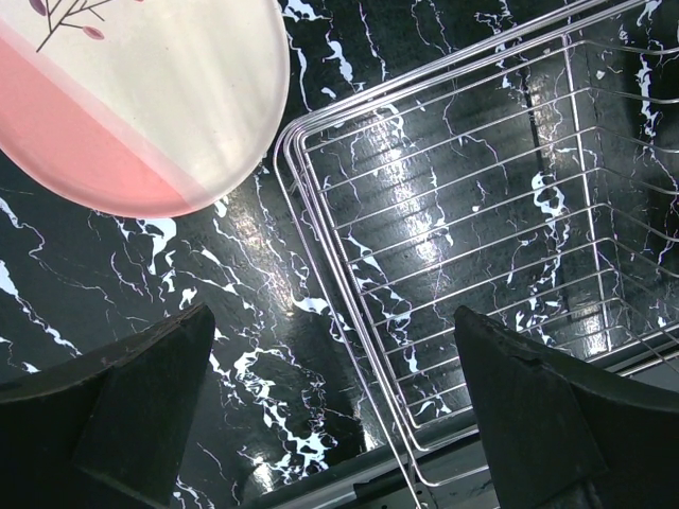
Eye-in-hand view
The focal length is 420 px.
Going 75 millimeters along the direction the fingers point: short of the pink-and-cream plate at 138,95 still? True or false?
True.
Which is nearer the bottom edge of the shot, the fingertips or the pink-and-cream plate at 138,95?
The fingertips.
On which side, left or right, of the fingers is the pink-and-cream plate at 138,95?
Left.
